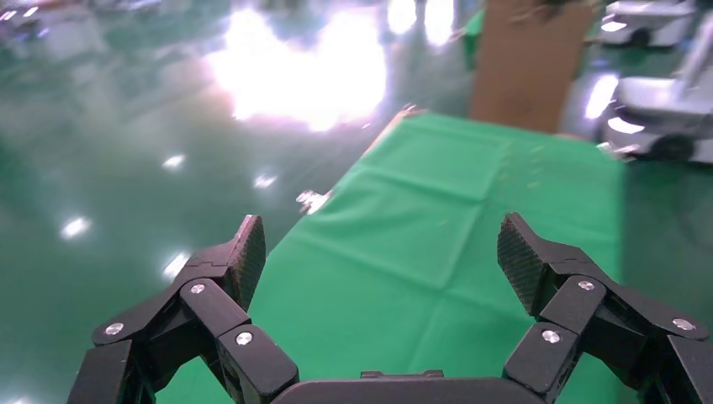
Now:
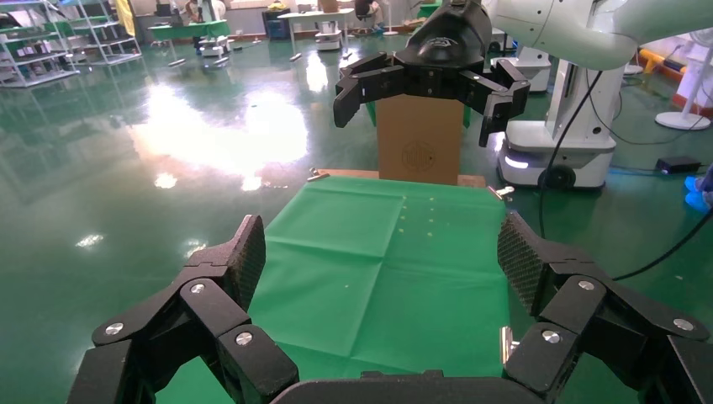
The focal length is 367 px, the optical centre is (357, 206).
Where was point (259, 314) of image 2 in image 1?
[356, 238]
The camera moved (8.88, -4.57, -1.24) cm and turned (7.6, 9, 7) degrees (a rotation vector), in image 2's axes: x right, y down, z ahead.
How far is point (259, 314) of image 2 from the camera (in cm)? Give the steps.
In image 1: (356, 238)
Lens distortion: small
Without the rotation = (356, 238) rotated by (-7.6, -9, -7) degrees = (304, 292)
Shift in x = 304 − 259 = 45 px
Pixels from centre = 304 − 357 = -53 px
Depth = (focal length × move right − pixels from centre × move ahead) / shift = (367 × 8.88 − (-53) × (-1.24)) / 45 = (3258.96 − 65.72) / 45 = 3193.24 / 45 = 71.0 cm
